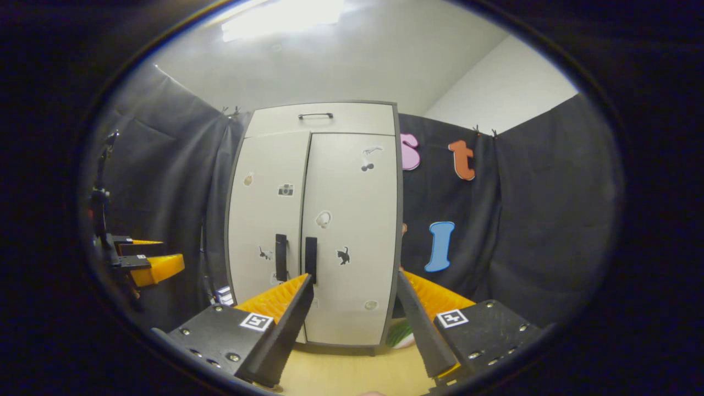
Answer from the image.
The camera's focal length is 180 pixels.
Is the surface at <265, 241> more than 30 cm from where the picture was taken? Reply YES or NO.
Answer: YES
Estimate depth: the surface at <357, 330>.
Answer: 41.1 cm
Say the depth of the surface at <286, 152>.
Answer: 47.2 cm
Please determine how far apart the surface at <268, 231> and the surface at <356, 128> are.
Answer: 43.6 cm
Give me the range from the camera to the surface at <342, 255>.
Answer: 43.5 cm
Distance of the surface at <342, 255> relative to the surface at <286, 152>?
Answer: 36.4 cm
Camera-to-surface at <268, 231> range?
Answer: 43.0 cm
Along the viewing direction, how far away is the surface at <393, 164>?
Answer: 47.9 cm
